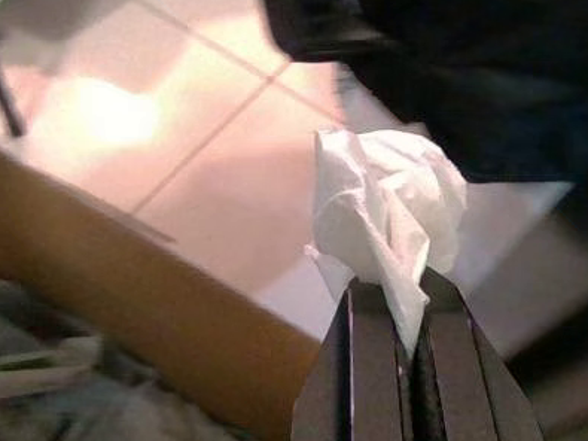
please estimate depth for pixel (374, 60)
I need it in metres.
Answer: Approx. 0.47 metres.
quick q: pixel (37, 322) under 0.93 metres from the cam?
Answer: Yes.
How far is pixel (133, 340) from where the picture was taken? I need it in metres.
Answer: Approx. 0.61 metres.
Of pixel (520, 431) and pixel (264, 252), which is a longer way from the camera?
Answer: Pixel (264, 252).
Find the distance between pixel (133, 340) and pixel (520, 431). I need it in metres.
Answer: Approx. 0.58 metres.
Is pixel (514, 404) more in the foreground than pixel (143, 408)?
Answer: Yes.
